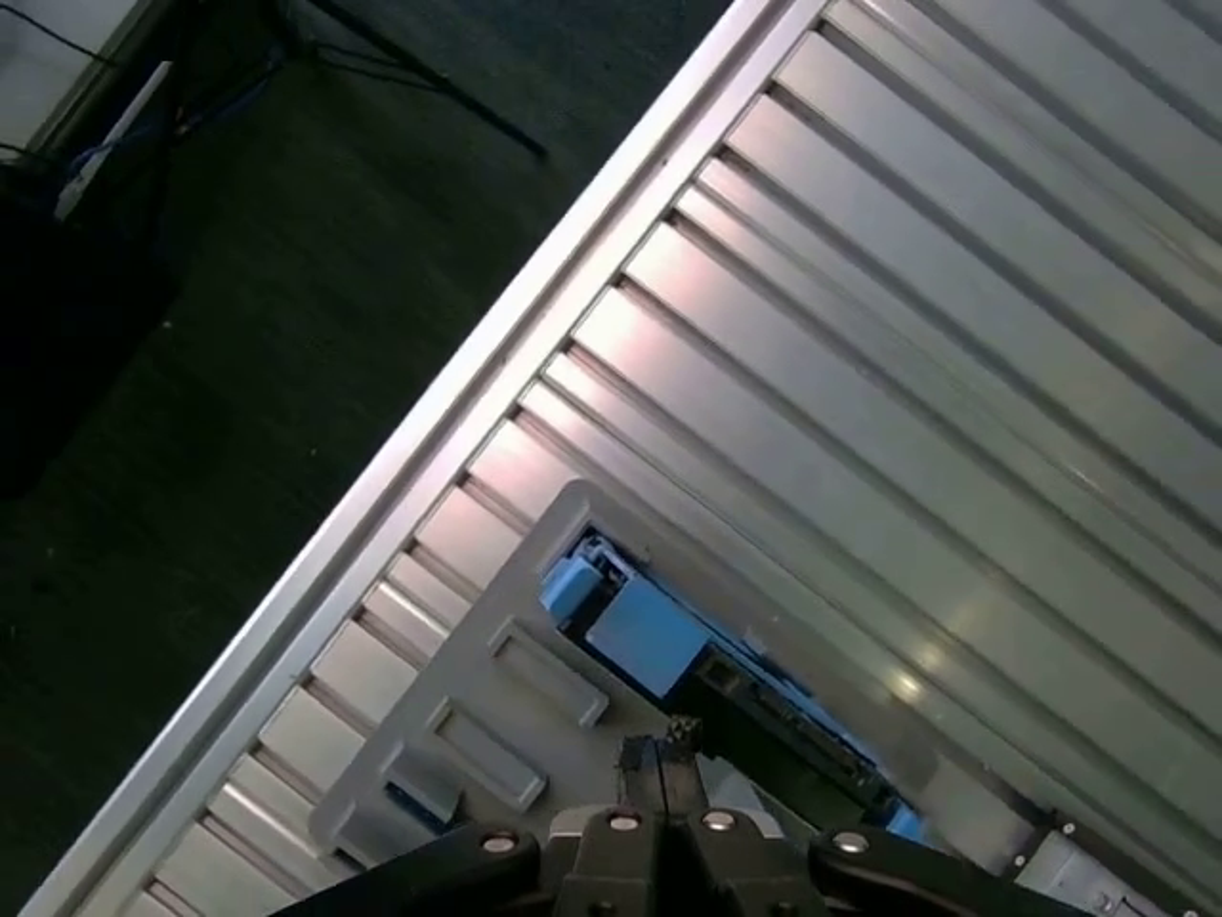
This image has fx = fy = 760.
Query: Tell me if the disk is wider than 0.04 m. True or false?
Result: False.
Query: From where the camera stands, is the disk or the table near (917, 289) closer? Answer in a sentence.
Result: The disk is in front.
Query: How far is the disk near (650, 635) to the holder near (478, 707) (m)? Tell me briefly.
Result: Roughly 0.175 m.
